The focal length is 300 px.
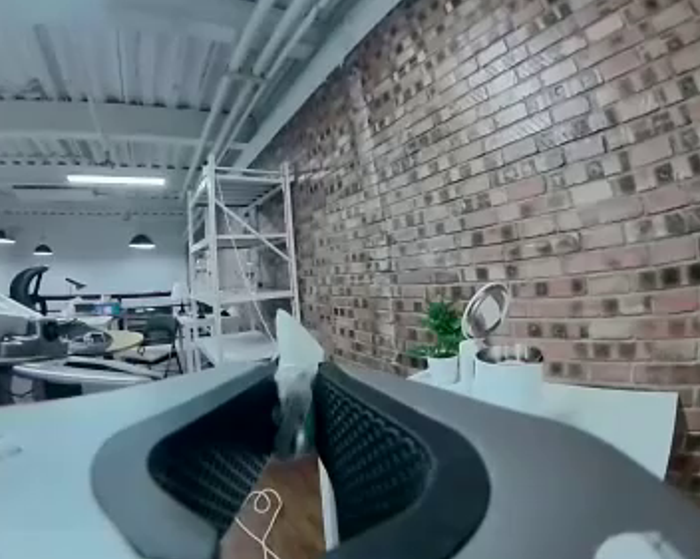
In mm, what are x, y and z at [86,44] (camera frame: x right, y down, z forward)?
(-2015, -1757, 1316)

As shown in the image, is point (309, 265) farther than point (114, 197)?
No

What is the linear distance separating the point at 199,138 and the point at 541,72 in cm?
311.6

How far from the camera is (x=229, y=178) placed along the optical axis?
6.141ft

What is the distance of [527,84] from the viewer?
2.513 ft

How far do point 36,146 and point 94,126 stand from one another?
1.714 metres

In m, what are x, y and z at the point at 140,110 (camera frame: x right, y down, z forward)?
(-2.180, -1.719, 2.333)

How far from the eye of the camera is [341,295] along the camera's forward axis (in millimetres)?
1771

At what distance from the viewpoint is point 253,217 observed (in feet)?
9.743

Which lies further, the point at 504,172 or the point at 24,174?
the point at 24,174

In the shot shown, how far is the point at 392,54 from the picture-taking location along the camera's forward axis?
116.7cm

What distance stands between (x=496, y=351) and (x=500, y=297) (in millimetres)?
115

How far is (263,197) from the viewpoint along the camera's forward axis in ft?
8.544

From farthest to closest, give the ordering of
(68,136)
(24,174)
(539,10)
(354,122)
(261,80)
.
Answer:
(24,174), (68,136), (261,80), (354,122), (539,10)

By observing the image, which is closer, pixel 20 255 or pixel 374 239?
pixel 374 239

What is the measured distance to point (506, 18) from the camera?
0.740 m

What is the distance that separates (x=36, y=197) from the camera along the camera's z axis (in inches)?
116.89

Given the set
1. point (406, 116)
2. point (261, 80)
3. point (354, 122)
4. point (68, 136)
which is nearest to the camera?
point (406, 116)

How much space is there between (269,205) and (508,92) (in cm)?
219.7

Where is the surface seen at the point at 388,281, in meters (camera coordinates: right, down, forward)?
(0.182, 0.011, 1.430)

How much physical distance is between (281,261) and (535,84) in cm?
213.4

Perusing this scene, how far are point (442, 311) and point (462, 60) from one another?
905mm

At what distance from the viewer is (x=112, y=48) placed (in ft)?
4.784
